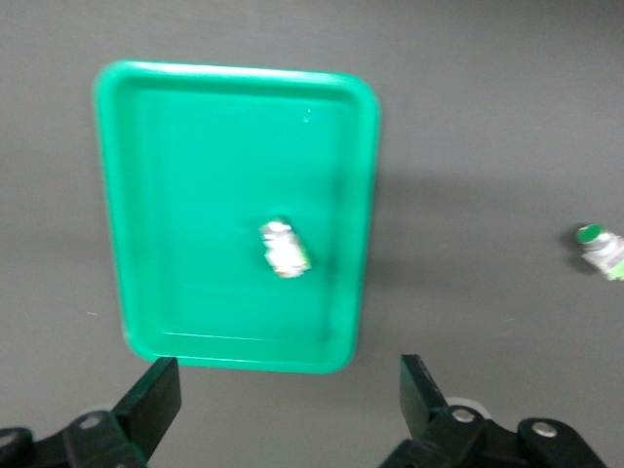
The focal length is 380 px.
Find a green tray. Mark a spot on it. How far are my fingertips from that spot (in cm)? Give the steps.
Where the fingertips would meet: pixel (291, 381), depth ≈ 16.4 cm
Green tray: pixel (215, 151), depth ≈ 39.1 cm
Forward = object depth - fingertip depth = 39.1 - 16.4 = 22.7 cm
Right of the fingertips ≈ -9.2 cm
Down from the fingertips ≈ -15.2 cm
Total distance = √(forward² + right² + down²) = √(22.7² + (-9.2)² + (-15.2)²) = 28.8 cm
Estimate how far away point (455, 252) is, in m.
0.425
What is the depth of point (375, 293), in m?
0.445
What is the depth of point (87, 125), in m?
0.384
